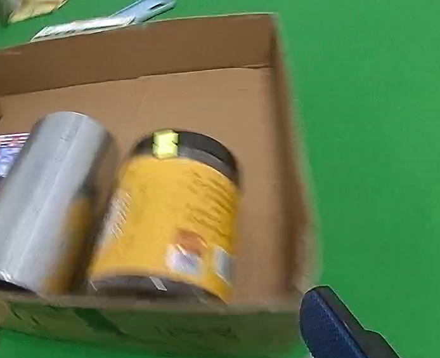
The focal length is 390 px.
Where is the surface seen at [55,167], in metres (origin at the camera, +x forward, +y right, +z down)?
(0.273, -0.123, -0.008)

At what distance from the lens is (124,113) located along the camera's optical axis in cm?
43.1

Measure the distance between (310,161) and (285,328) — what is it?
0.196 m

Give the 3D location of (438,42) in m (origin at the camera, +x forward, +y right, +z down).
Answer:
(0.521, 0.358, -0.207)

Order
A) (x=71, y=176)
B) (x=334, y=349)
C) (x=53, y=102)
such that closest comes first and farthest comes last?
(x=334, y=349) → (x=71, y=176) → (x=53, y=102)

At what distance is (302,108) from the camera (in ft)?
1.395

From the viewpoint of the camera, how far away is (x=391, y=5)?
2.066 ft

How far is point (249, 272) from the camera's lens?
0.923 feet

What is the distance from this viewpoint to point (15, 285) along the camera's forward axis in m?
0.214

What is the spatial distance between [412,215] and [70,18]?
2.490 feet

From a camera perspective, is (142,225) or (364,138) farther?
(364,138)

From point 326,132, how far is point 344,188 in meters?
0.077

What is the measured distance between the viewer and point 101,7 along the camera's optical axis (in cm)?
76.6

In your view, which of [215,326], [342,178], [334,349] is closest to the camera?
[334,349]

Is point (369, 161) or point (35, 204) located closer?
point (35, 204)

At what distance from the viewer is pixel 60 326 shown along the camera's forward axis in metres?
0.229

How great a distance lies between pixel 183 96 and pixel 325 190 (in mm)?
198

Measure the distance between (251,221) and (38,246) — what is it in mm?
165

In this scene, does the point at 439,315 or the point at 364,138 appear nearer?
the point at 439,315

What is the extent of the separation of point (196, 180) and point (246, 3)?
0.537 meters

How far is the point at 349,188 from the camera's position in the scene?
13.32 inches

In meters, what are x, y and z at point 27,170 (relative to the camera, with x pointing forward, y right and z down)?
(0.267, -0.145, -0.006)

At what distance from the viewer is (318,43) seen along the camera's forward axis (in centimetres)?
53.2
